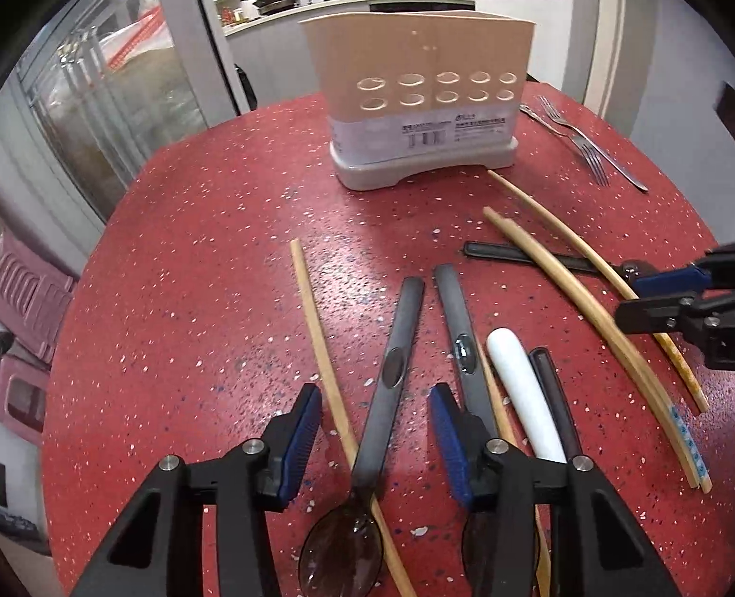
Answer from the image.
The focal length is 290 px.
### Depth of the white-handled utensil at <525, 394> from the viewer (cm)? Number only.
10.7

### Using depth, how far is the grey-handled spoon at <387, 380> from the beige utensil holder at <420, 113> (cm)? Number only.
16.3

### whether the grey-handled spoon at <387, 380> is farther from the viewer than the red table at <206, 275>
no

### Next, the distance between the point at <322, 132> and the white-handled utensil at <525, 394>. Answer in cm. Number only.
30.6

